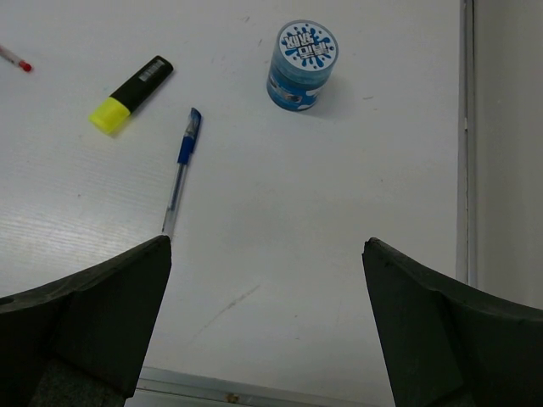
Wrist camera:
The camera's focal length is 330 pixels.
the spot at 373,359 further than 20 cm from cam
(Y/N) Y
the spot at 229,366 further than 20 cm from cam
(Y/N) Y
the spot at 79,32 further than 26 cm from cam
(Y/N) Y
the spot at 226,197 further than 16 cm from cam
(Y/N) Y
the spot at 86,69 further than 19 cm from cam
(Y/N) Y
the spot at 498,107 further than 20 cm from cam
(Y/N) Y
